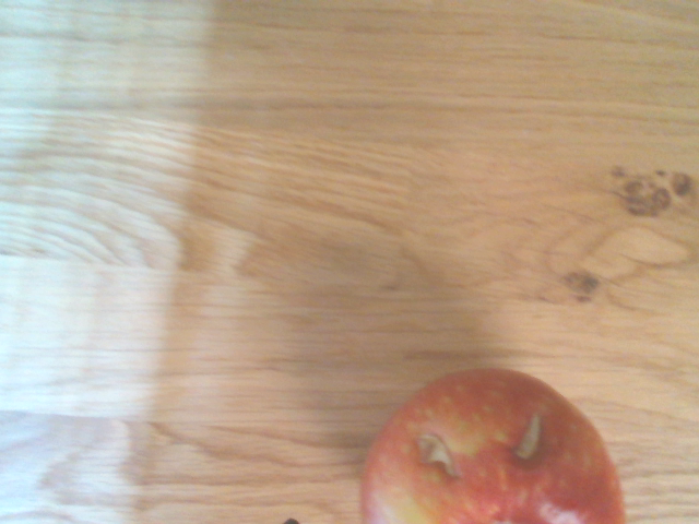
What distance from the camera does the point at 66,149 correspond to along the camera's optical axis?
227mm

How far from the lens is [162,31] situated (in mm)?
230

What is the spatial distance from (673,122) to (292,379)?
16.0 cm

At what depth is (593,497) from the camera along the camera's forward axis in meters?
0.163

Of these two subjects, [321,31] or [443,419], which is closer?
[443,419]

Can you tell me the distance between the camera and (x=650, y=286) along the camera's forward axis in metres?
0.232

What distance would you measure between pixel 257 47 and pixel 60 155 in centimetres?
7.6

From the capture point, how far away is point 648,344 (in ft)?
0.758

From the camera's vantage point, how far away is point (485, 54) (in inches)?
9.14

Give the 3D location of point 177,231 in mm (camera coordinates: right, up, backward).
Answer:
(-59, 8, -227)

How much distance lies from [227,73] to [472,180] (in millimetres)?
92

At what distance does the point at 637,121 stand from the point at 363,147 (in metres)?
0.096

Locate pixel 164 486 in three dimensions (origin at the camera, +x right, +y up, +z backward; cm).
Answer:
(-6.3, -7.8, -22.4)

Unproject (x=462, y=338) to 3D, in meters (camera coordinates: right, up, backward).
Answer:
(0.038, -0.029, -0.228)

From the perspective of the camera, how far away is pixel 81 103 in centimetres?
22.8

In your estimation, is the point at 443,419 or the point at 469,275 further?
the point at 469,275

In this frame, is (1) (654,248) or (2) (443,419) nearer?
(2) (443,419)

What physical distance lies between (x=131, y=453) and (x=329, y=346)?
75mm

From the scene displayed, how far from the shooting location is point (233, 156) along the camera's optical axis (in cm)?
22.9

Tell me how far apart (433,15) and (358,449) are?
15.2cm

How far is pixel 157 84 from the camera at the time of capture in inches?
9.01
